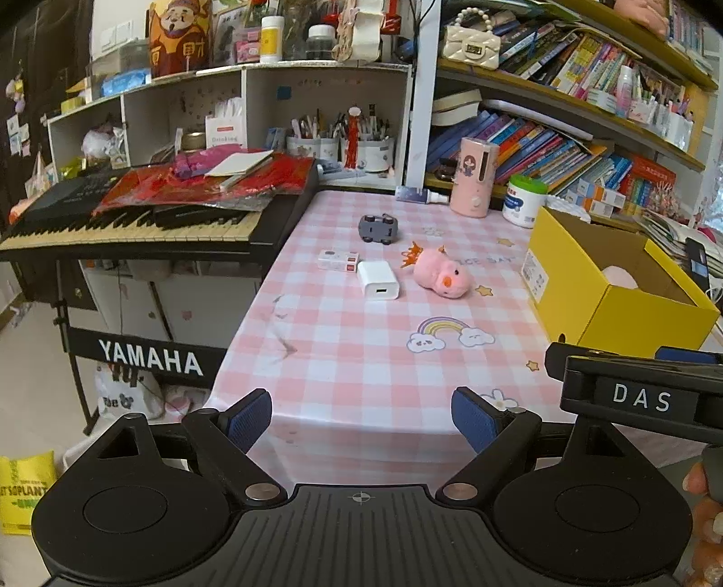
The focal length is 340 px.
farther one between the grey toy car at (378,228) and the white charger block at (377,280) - the grey toy car
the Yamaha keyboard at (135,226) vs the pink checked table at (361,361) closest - the pink checked table
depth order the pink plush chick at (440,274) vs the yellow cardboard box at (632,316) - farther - the pink plush chick
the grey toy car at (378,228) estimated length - 0.063 m
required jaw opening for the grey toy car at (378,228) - 0.044 m
